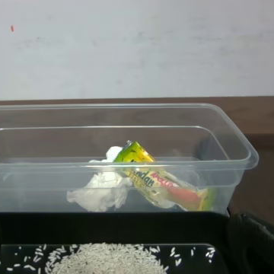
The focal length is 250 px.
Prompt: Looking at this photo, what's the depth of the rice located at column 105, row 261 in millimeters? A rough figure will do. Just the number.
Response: 249

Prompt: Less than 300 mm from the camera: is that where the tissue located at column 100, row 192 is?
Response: yes

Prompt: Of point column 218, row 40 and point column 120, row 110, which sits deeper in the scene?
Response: point column 218, row 40

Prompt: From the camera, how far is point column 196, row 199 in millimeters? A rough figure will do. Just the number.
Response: 262

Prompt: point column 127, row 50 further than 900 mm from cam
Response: no

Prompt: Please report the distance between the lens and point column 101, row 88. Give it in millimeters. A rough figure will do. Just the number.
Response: 600

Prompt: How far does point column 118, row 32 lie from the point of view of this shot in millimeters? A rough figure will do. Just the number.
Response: 542

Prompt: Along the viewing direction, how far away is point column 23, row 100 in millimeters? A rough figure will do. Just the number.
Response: 592

